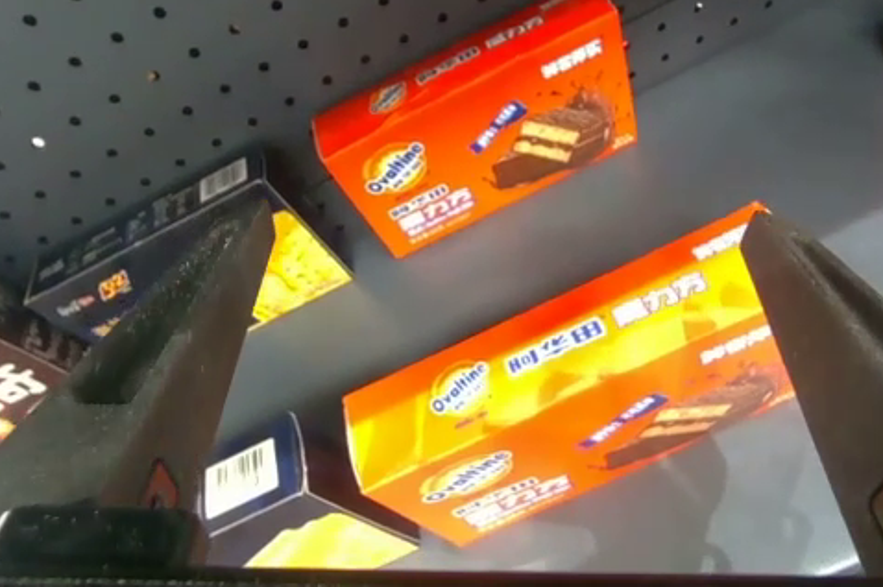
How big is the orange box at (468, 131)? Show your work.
Physical span ≈ 17.2 cm
Edge pixels: (348, 193), (622, 53)
Apparent span = √((622 − 348)² + (193 − 53)²) = 308 px
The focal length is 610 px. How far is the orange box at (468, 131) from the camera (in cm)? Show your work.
Distance from the camera = focal length × physical span ÷ apparent span = 610 × 17.2 ÷ 308 = 34.1 cm
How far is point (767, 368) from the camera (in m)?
0.23
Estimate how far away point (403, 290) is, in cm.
38.8
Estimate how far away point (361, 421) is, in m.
0.22
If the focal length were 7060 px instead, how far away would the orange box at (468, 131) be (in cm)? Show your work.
Distance from the camera = focal length × physical span ÷ apparent span = 7060 × 17.2 ÷ 308 = 394.3 cm
